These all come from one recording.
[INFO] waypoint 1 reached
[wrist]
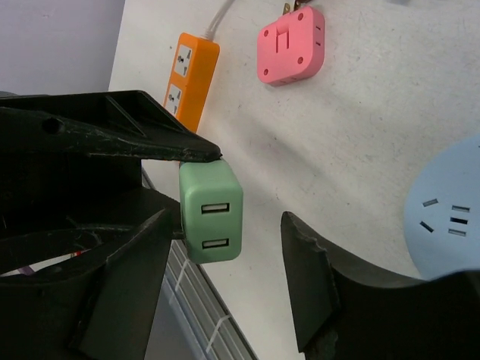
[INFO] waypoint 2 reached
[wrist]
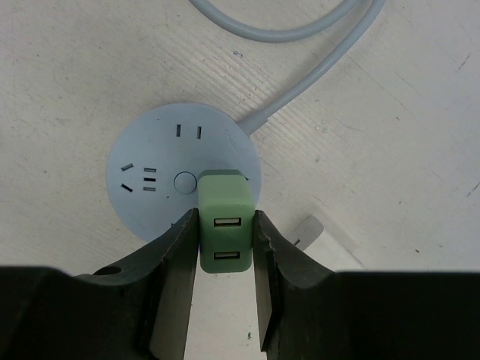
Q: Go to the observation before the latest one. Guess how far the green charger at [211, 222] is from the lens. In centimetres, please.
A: 12.9 cm
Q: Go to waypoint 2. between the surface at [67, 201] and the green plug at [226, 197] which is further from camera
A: the surface at [67, 201]
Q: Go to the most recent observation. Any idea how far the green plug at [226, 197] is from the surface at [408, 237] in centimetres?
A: 19.6 cm
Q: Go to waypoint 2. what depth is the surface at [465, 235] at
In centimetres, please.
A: 26.0 cm
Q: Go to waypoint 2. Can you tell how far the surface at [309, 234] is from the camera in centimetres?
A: 22.2 cm
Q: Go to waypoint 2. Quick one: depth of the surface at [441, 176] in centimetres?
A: 24.3 cm
